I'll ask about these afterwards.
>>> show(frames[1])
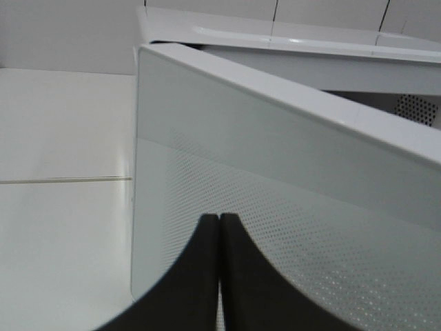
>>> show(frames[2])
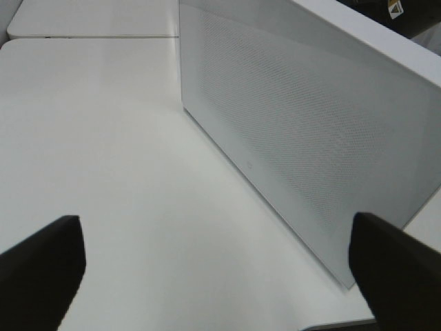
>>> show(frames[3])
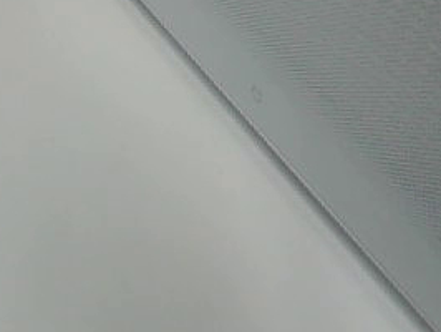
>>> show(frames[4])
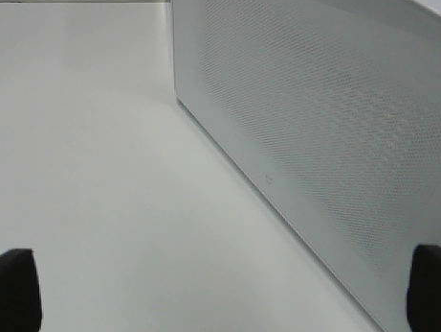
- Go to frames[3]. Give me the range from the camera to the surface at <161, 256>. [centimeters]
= 40
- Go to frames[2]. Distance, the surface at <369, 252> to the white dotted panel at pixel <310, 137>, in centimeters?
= 21
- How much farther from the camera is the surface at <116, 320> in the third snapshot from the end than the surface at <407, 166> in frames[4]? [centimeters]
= 5
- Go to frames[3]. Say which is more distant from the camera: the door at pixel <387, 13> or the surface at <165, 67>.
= surface at <165, 67>
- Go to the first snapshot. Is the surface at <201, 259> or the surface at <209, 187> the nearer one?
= surface at <201, 259>
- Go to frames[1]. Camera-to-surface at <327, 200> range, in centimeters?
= 13
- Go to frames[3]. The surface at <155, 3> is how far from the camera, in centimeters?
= 48
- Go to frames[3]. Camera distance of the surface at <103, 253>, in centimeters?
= 40
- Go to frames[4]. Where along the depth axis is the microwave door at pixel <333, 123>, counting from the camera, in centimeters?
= 32
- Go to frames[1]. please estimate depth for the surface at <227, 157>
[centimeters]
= 17
